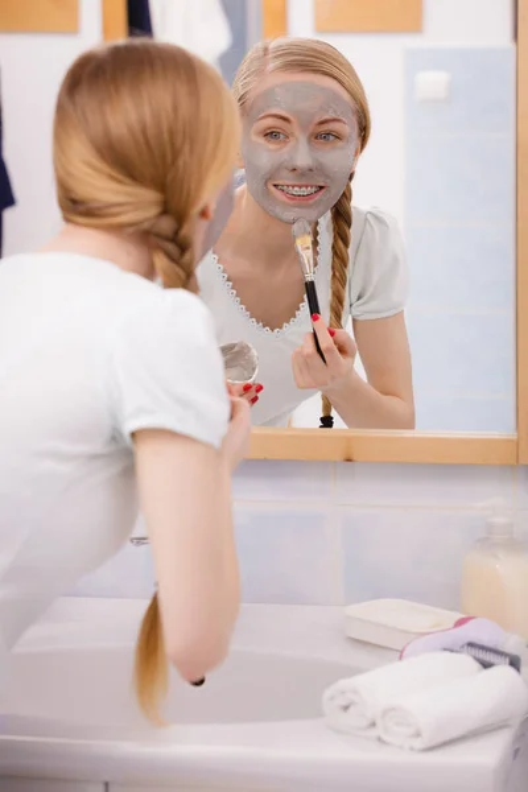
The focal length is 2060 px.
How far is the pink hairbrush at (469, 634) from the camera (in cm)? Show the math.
Edges: (404, 647), (525, 647)
Actual span parallel to the image plane: about 13.0 cm
Span in pixels = 525 - 404 = 121 px
Depth = focal length * actual span / span in pixels = 2060 * 13.0 / 121 = 221.3 cm
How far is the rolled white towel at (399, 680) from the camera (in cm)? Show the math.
Edges: (324, 718), (479, 666)
Actual span parallel to the image plane: about 16.6 cm
Span in pixels = sqrt((479 - 324)^2 + (718 - 666)^2) = 163 px
Depth = focal length * actual span / span in pixels = 2060 * 16.6 / 163 = 209.8 cm
